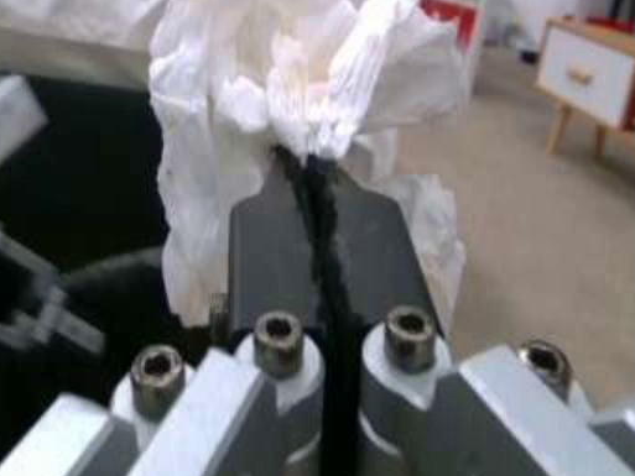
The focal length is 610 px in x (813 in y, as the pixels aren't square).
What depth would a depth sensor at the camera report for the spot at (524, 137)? 2.48 m
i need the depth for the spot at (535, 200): 1.92 m
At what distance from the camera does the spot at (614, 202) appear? 2.04 m
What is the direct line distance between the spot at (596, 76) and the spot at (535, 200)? 0.48 m
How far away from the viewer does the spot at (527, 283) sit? 1.45 m
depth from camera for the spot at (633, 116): 2.03 m
